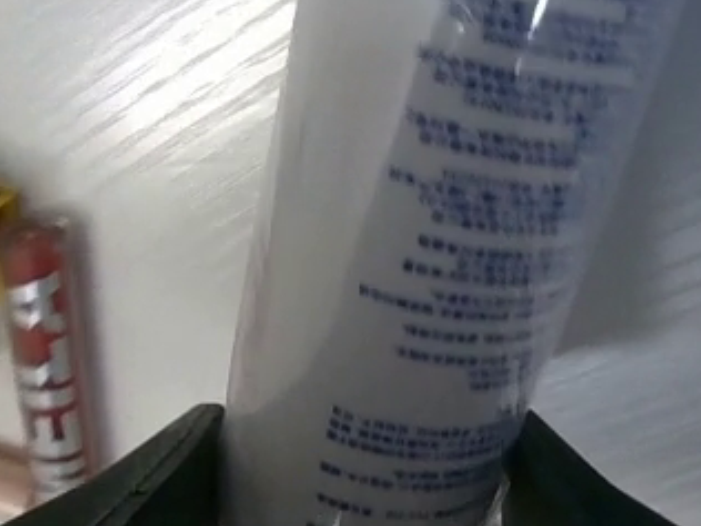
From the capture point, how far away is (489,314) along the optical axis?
0.348ft

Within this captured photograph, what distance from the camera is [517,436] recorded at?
125 millimetres

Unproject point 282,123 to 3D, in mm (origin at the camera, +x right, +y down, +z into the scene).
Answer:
(-8, -18, 112)

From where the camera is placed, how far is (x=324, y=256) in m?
0.11

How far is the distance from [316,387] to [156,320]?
0.219 feet

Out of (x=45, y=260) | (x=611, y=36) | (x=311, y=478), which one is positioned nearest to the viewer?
(x=611, y=36)

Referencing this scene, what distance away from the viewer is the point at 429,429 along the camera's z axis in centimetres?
11.2

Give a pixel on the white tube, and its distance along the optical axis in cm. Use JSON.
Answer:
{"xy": [444, 125], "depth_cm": 9.6}

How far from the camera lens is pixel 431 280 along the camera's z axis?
10.3 cm

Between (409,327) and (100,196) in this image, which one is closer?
(409,327)

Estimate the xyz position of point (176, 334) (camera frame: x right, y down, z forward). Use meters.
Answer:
(-0.034, 0.014, 0.171)

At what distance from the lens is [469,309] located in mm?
105

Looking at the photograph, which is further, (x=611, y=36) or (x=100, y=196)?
(x=100, y=196)

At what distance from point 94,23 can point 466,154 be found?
3.08 inches

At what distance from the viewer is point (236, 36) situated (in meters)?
0.14

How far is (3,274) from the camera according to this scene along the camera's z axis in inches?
6.38

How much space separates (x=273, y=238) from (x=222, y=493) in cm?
4.4

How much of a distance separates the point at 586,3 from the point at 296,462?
0.07 m
